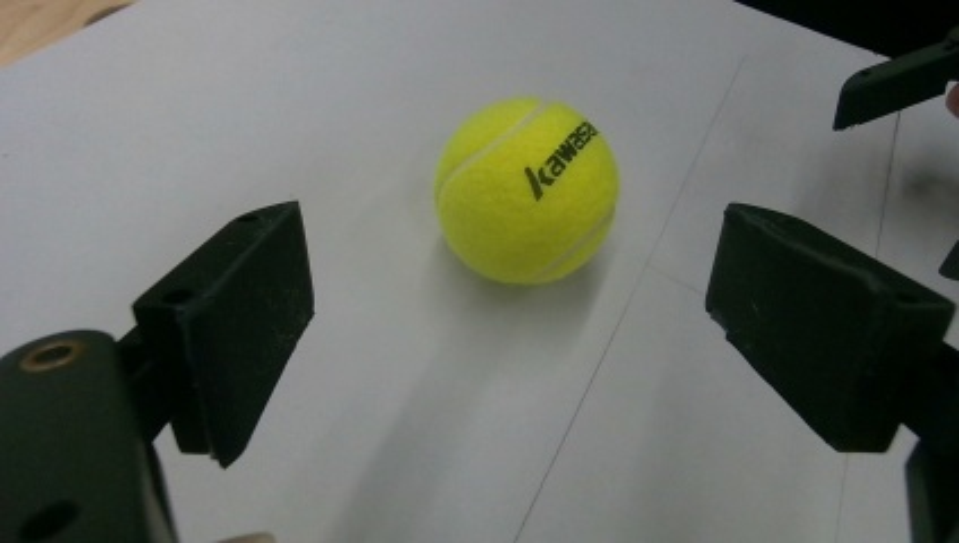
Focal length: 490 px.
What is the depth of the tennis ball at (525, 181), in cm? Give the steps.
Actual size ≈ 6.1 cm
Opposite edges: (525, 98), (525, 283)
Size in the image = 283 − 98 = 185 px
Distance from the camera = focal length × actual size ÷ size in the image = 490 × 6.1 ÷ 185 = 16.2 cm
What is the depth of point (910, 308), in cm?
6.3
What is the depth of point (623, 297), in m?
0.20
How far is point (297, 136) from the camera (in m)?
0.23
